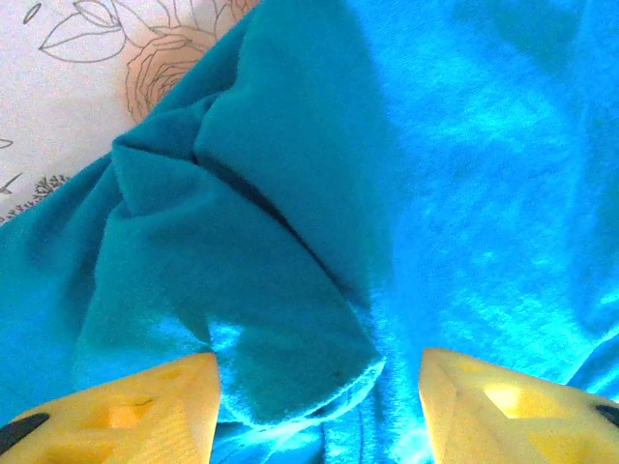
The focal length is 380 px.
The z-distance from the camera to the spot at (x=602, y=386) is 17.2 cm.
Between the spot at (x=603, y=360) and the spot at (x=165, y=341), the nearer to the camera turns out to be the spot at (x=165, y=341).
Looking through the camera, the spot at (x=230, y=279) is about 9.8 cm away.
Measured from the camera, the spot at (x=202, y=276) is 9.7 cm away.
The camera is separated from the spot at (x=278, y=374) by 9.9 cm.
